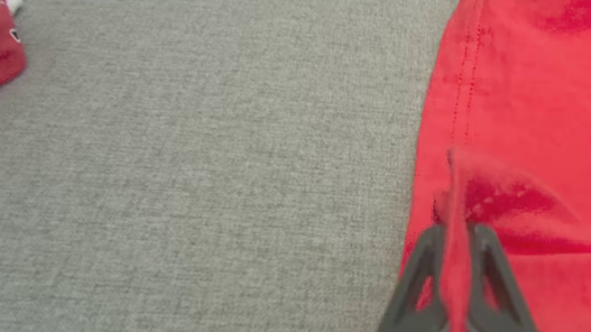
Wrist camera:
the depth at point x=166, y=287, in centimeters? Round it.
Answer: Looks like 16 centimeters.
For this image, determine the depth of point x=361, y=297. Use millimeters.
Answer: Depth: 151 millimeters.
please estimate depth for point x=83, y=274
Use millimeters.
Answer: It's about 165 millimeters away.
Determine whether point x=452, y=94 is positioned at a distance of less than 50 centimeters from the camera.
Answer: yep
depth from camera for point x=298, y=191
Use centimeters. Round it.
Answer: Its depth is about 18 centimeters.
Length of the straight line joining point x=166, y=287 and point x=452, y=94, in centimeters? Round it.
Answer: Somewhere around 12 centimeters.
